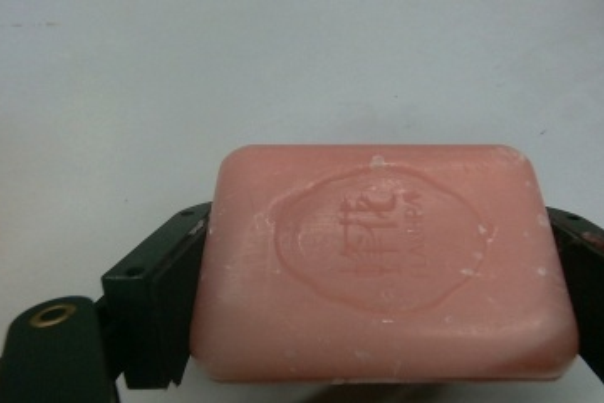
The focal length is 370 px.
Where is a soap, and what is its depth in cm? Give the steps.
Location: (381, 267)
Edges: (203, 263), (557, 263)
Size in pixels = 557 − 203 = 354 px
Physical size ≈ 6.8 cm
Depth = focal length × physical size / size in pixels = 370 × 6.8 / 354 = 7.1 cm
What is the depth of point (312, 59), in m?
0.156
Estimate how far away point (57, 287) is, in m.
0.108
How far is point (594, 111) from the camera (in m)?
0.148
